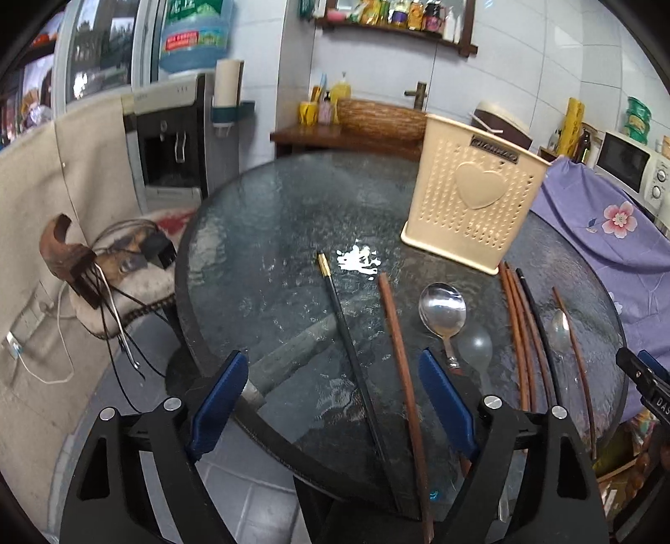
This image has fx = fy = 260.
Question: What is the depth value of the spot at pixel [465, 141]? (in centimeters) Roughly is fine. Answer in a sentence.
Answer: The camera's distance to the spot at pixel [465, 141] comes out to 20 cm.

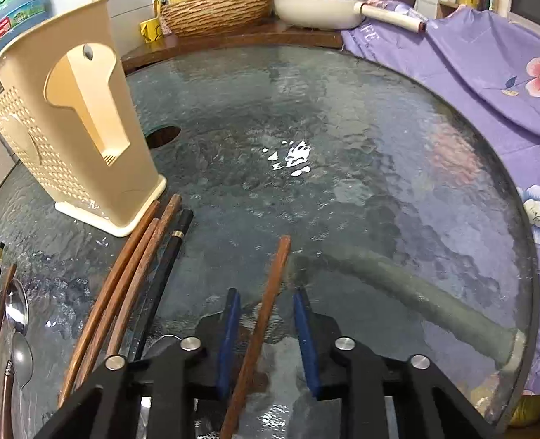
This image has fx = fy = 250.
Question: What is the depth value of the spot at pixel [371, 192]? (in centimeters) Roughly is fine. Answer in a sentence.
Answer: The camera's distance to the spot at pixel [371, 192] comes out to 18 cm.

